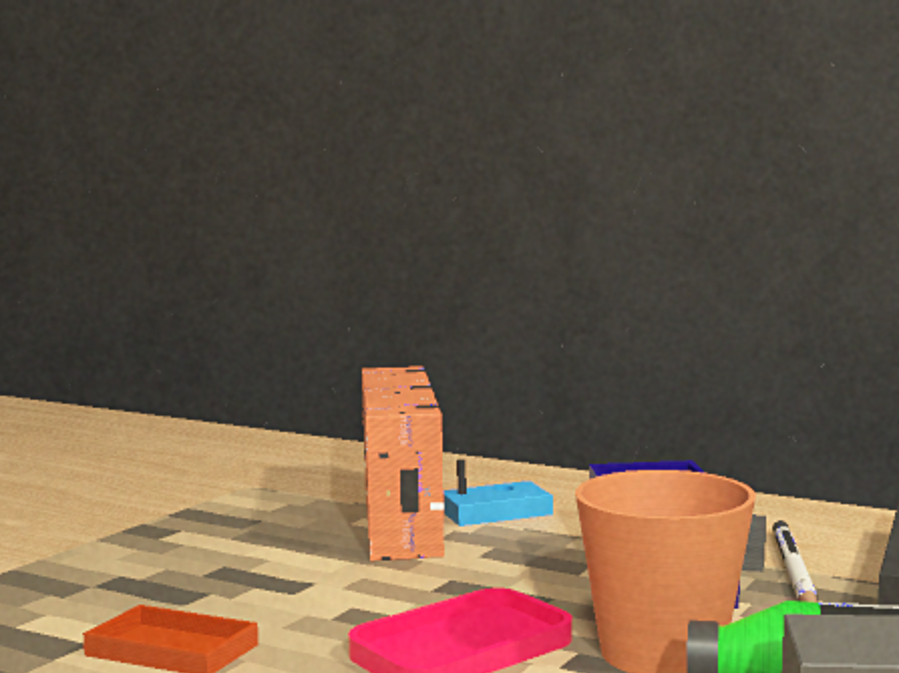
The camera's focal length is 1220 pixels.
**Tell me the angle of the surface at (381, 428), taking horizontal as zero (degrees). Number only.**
90

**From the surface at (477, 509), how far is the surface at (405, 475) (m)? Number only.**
0.09

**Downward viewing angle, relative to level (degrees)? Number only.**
8

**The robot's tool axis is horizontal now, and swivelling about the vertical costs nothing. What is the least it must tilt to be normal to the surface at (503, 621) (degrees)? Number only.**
90

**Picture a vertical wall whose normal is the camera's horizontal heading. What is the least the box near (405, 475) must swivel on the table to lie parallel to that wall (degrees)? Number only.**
85

